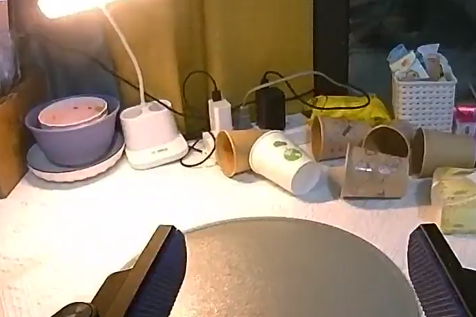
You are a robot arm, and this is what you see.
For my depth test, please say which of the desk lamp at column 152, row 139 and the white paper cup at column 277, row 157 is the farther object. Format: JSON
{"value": "desk lamp"}
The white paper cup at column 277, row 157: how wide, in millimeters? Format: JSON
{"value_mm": 59}
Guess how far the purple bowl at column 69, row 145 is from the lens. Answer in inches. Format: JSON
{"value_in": 22.6}
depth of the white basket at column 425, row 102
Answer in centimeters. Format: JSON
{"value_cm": 64.8}
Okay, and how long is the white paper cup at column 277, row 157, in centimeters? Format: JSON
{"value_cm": 10.0}
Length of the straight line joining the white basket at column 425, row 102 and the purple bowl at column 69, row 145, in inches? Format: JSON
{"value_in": 22.1}
